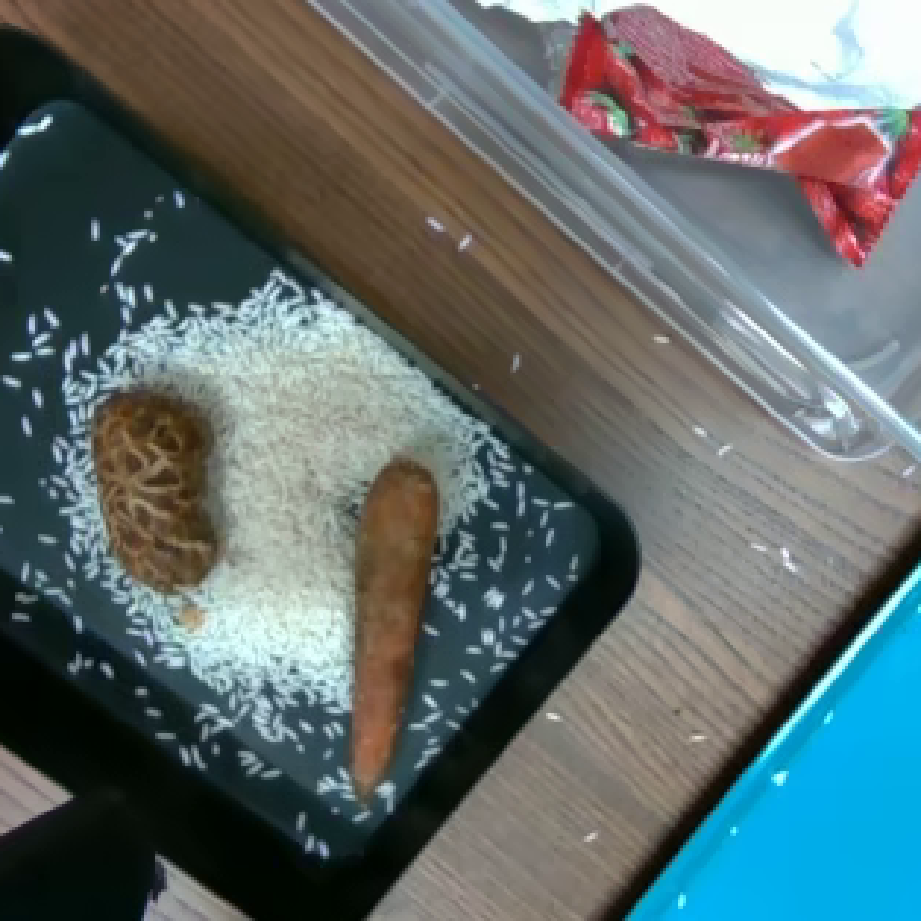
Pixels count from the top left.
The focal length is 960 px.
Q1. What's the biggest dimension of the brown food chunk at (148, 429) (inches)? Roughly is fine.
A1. Roughly 3 inches.

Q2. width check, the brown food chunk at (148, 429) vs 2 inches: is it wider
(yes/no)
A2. No.

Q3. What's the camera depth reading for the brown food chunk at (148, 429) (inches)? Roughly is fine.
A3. About 12 inches from the camera.

